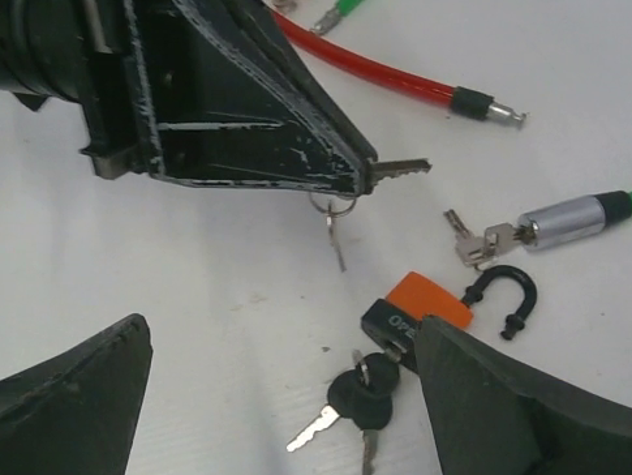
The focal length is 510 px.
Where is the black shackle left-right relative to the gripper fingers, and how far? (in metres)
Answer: Right: 0.121 meters
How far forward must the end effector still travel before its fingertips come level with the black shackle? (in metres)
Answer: 0.067 meters
